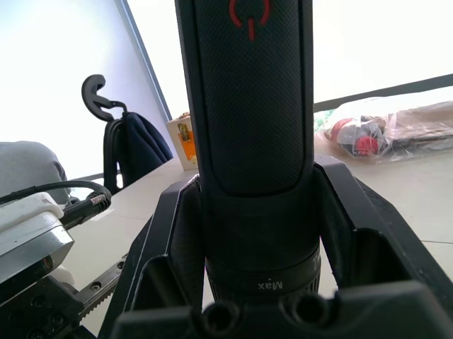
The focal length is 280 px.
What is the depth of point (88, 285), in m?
0.157
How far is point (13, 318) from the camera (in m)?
0.124
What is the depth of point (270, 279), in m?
0.082
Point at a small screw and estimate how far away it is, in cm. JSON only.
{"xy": [95, 286], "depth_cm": 15.8}
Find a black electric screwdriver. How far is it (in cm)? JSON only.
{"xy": [248, 49], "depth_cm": 6.1}
